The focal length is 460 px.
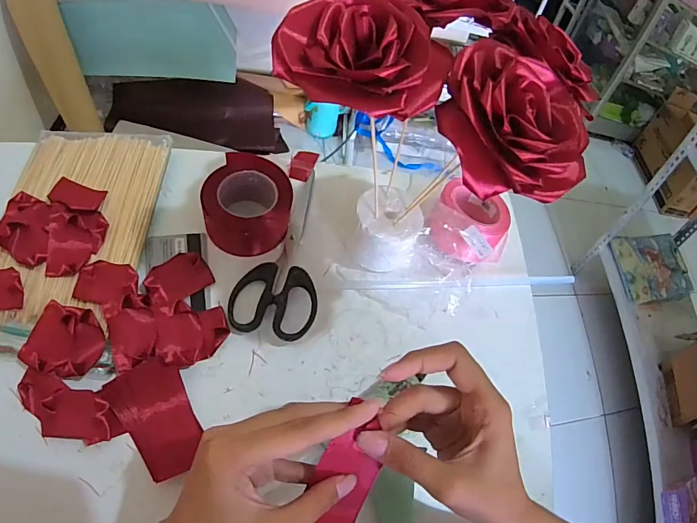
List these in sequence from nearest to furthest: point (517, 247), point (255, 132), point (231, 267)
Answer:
point (231, 267)
point (517, 247)
point (255, 132)

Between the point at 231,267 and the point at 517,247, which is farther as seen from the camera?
the point at 517,247

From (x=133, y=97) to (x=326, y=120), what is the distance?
62.9 cm

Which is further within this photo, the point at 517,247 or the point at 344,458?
the point at 517,247

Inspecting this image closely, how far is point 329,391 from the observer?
1.140ft

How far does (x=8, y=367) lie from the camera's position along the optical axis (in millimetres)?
288

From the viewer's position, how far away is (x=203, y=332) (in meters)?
0.34

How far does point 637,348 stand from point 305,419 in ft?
3.99

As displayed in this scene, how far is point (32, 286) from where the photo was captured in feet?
1.03

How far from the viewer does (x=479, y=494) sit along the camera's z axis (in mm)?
206

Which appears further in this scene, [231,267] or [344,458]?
[231,267]

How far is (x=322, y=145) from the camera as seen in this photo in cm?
142.1

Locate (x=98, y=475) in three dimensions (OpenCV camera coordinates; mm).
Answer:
(-178, 161, 272)

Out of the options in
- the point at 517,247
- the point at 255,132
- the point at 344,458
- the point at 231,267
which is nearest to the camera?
the point at 344,458

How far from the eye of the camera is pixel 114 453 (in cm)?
28.4

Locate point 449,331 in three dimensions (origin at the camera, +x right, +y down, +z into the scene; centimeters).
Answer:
(9.0, 6.2, 39.6)

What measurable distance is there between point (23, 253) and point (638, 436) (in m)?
1.42

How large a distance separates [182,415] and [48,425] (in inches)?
4.27

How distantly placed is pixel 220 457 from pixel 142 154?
330 millimetres

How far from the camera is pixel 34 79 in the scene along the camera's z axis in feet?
3.23

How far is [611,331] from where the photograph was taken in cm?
117.8

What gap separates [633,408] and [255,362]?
123.2 centimetres

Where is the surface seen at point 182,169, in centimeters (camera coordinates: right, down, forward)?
(-16.5, -9.3, 42.8)
